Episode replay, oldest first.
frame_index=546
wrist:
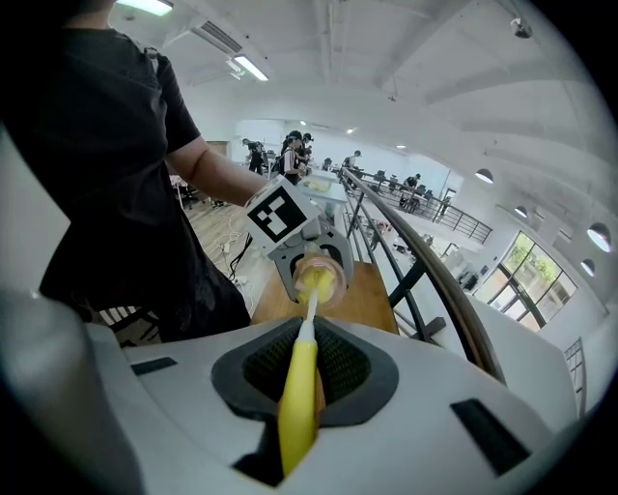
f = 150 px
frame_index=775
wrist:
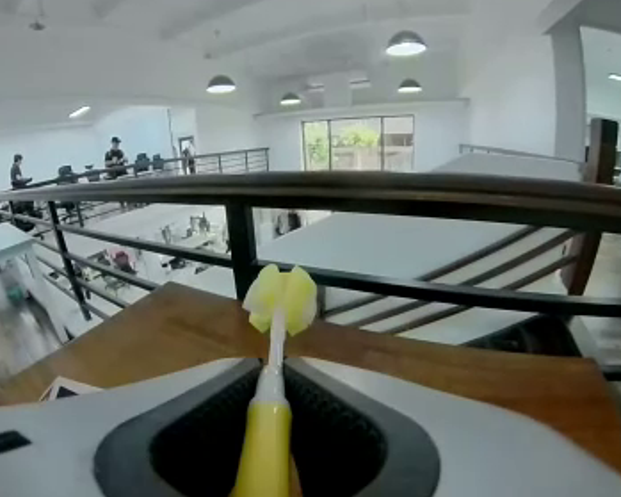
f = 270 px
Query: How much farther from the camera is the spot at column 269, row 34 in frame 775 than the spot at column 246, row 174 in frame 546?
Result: 412.3 centimetres.
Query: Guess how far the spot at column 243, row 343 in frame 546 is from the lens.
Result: About 6.3 centimetres.
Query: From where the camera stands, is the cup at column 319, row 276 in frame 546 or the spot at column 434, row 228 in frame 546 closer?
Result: The cup at column 319, row 276 in frame 546.
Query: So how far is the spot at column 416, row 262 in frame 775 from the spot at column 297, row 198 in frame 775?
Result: About 176.2 centimetres.
